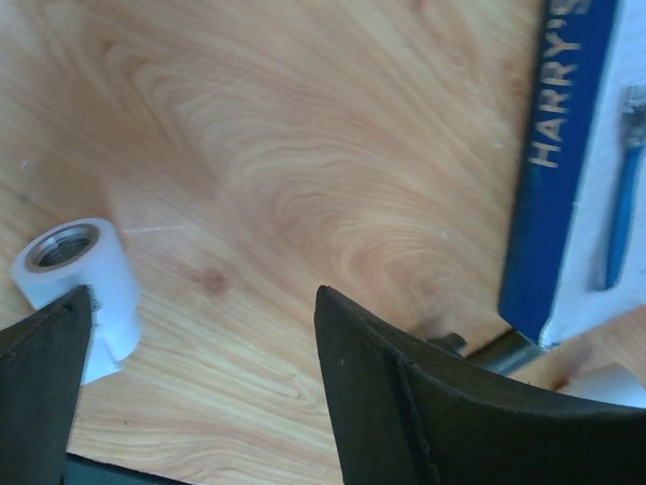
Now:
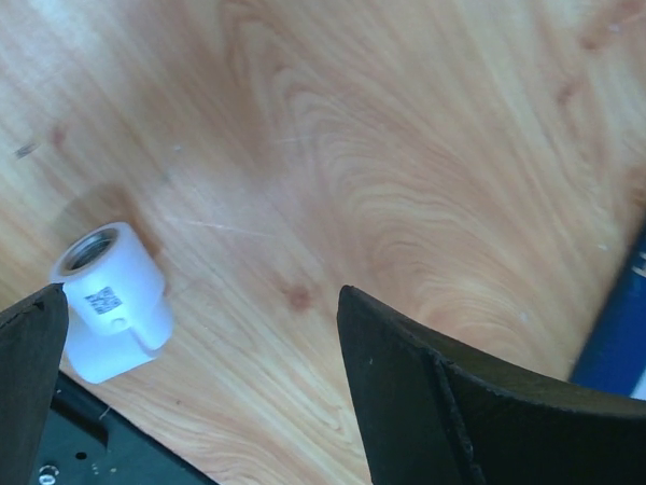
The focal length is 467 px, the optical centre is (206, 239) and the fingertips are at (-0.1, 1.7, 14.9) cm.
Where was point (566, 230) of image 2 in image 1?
[459, 138]
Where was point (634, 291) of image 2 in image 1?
[537, 181]
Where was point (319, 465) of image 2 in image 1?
[291, 435]
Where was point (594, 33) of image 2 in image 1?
out of view
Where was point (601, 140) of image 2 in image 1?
[466, 39]
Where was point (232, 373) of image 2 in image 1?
[170, 376]
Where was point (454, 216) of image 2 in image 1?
[345, 154]
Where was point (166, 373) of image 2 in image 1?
[101, 398]
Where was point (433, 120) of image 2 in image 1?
[292, 60]
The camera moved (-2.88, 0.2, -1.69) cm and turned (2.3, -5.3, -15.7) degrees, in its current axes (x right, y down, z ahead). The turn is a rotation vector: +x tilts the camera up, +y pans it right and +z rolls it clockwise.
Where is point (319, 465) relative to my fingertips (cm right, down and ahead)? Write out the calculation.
Same point in image 1: (291, 435)
Lens distortion: small
Without the rotation = (291, 435) rotated by (-2.3, 5.3, 15.7) degrees = (277, 483)
Shift in x = 277 - 319 = -42 px
Pixels from centre = 277 - 206 = 71 px
Depth = (focal length · move right - pixels from centre · move ahead) / shift = (467 · (-2.88) - 71 · (-1.69)) / (-42) = (-1344.96 - (-119.99)) / (-42) = -1224.97 / (-42) = 29.2 cm
Right of the camera = (x - centre x) · depth / focal length = (319 - 206) · 29.2 / 467 = 7.1 cm
Down from the camera = (y - centre y) · depth / focal length = (465 - 239) · 29.2 / 467 = 14.1 cm
From the fingertips = (right, down, depth) - fingertips = (7.1, 14.1, 29.2) - (-0.1, 1.7, 14.9) = (7.2, 12.4, 14.3) cm
Between the fingers? no
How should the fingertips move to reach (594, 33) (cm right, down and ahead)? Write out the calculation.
Same point in image 1: out of view, so can't triangulate
Depth by eye ≈ 18.1 cm
Right of the camera ≈ 15.3 cm
Down from the camera ≈ -8.1 cm
From the fingertips = (right, down, depth) - fingertips = (15.3, -8.1, 18.1) - (-0.1, 1.7, 14.9) = (15.4, -9.8, 3.2) cm
Between the fingers? no
